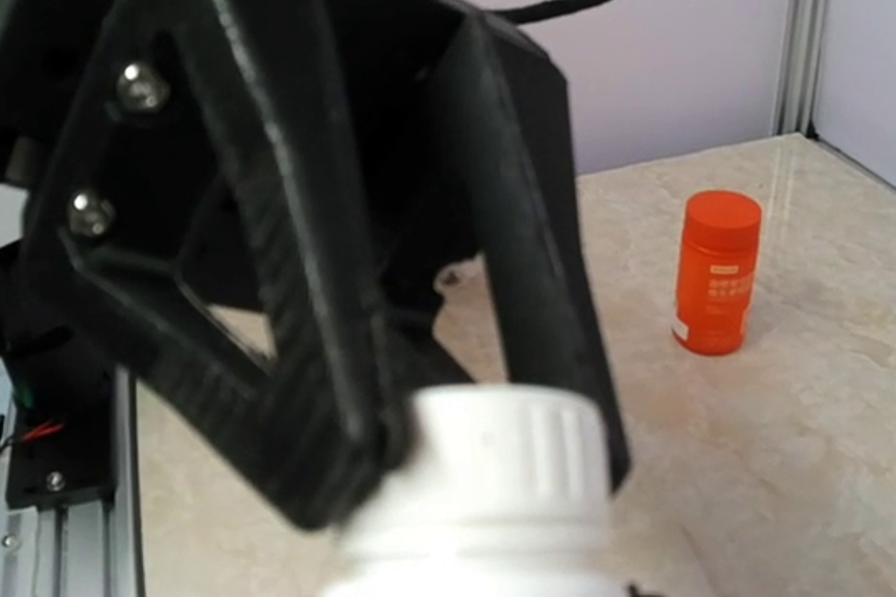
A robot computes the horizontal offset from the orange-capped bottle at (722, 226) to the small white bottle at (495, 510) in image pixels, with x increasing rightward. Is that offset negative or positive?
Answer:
negative
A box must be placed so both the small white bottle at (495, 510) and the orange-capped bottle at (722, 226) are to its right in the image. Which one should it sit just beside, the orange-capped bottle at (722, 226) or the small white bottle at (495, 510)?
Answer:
the small white bottle
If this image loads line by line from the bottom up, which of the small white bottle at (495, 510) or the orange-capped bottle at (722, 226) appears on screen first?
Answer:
the small white bottle
